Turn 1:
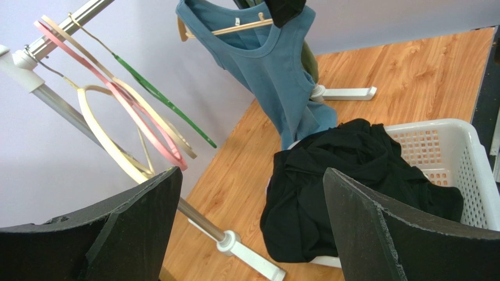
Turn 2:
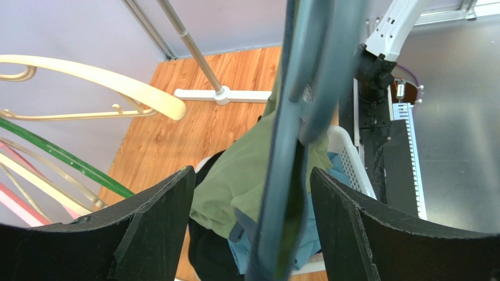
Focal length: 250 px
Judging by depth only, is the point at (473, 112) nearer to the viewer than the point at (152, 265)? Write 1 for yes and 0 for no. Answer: 0
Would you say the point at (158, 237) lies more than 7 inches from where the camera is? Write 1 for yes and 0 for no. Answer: 0
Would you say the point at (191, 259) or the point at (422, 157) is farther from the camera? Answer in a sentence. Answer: Measured from the camera, the farther of the point at (191, 259) and the point at (422, 157) is the point at (422, 157).
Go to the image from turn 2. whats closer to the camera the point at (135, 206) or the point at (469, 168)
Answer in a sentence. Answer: In the depth comparison of the point at (135, 206) and the point at (469, 168), the closer one is the point at (135, 206).
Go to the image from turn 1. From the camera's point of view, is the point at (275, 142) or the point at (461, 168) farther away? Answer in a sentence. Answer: Checking the point at (461, 168) against the point at (275, 142), the farther from the camera turns out to be the point at (275, 142).
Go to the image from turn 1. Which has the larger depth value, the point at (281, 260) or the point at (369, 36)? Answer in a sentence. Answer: In terms of distance to the camera, between the point at (281, 260) and the point at (369, 36) the larger belongs to the point at (369, 36).
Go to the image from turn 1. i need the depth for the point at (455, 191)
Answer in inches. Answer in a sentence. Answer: The depth of the point at (455, 191) is 16.6 inches.
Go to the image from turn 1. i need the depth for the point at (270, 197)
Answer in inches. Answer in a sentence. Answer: In camera coordinates, the point at (270, 197) has a depth of 19.4 inches.
